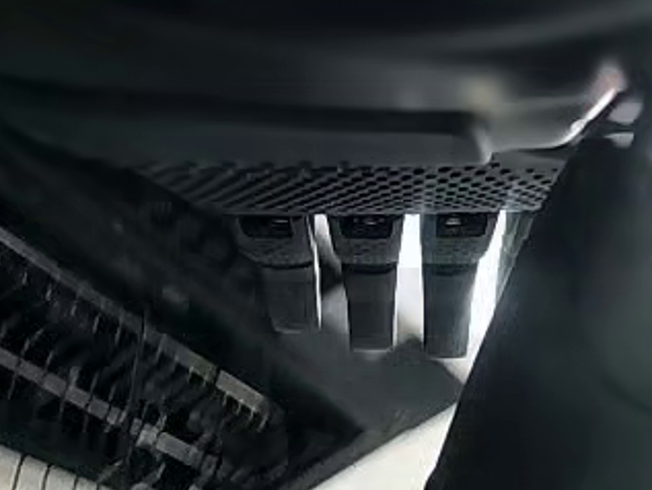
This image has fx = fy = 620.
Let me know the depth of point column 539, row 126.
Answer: 62 millimetres
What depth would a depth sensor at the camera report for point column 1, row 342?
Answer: 561 millimetres
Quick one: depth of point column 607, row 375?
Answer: 57 millimetres
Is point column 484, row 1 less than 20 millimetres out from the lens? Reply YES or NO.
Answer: NO
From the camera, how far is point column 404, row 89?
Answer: 59 millimetres
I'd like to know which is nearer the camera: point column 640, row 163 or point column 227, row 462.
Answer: point column 640, row 163
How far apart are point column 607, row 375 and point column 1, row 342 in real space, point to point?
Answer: 589 millimetres
